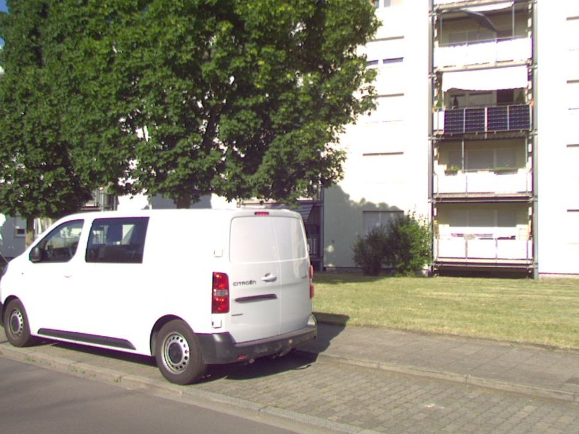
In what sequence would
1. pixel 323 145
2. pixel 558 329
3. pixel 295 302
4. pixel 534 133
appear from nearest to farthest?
pixel 295 302
pixel 558 329
pixel 323 145
pixel 534 133

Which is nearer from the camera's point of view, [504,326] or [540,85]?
[504,326]

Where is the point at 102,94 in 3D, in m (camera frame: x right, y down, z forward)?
(-4.20, -2.66, 13.39)

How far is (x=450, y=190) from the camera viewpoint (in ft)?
89.4

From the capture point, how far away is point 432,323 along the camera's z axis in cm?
944

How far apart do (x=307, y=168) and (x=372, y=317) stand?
541 centimetres

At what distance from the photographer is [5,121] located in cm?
2137

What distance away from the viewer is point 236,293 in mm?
6202

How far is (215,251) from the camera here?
611 centimetres

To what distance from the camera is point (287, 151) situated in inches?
542

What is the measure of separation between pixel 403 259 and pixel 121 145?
13046mm

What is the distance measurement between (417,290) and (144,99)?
337 inches

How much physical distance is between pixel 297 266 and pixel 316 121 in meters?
7.14

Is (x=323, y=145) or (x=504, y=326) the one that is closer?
(x=504, y=326)

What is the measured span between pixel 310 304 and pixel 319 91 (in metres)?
9.03

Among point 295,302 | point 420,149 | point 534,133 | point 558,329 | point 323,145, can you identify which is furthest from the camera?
point 420,149

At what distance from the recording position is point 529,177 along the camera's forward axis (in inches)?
1035

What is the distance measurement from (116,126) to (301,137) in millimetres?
4396

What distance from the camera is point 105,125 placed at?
14.1m

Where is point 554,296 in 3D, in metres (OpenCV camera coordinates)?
(6.35, 1.85, 15.19)

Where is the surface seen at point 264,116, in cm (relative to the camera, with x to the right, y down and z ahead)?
(-60, -229, 1426)

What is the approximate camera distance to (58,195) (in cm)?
2229

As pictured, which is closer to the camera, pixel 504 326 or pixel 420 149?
pixel 504 326
